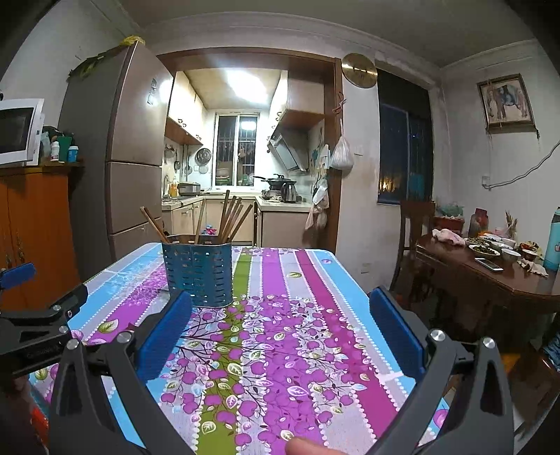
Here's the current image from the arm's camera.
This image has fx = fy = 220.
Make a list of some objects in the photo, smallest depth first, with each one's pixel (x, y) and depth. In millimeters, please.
- blue metal utensil holder: [203, 270]; 402 mm
- round gold plate: [357, 69]; 1379 mm
- white plastic bag: [342, 158]; 1498 mm
- wooden chair: [420, 214]; 1712 mm
- wooden cabinet: [275, 229]; 1901 mm
- wooden cabinet: [182, 218]; 2045 mm
- wooden cabinet: [187, 112]; 2243 mm

